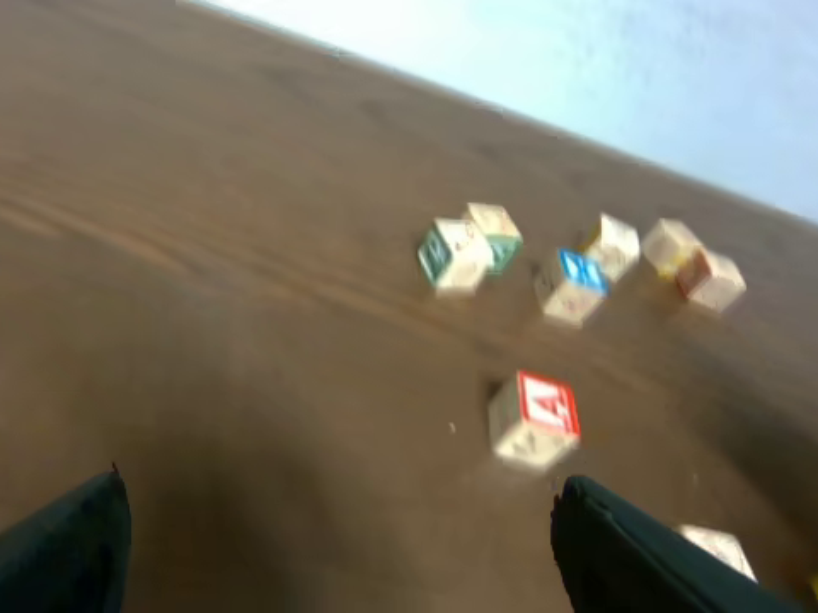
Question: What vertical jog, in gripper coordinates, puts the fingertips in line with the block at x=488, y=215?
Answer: It's 30 mm down.

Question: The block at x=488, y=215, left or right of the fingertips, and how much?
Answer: 92 mm to the right, more or less.

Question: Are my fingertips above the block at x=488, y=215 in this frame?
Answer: No.

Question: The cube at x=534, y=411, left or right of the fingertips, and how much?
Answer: 87 mm to the right, more or less.

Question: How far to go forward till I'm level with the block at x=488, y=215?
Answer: Approximately 272 mm.

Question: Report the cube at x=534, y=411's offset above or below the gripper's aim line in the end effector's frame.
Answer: Move the gripper 81 mm down.

